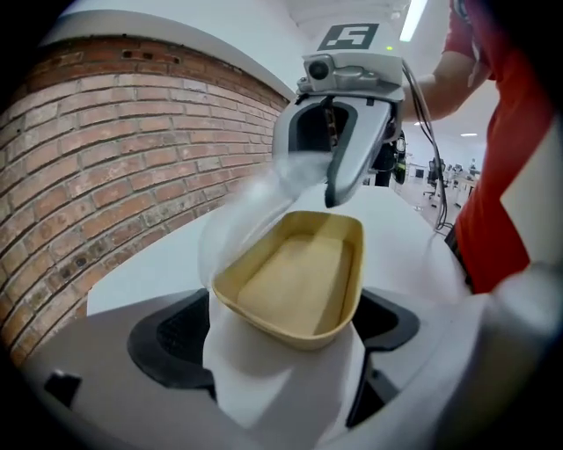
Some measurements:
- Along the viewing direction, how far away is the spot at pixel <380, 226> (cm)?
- 24.1cm
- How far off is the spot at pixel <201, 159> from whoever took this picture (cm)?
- 45.1cm
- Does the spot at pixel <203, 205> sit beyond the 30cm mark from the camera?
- yes
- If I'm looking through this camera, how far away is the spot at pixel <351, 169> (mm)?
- 92mm
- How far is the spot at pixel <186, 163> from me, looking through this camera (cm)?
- 40.0cm
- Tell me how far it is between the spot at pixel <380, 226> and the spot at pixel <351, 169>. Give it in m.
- 0.217m
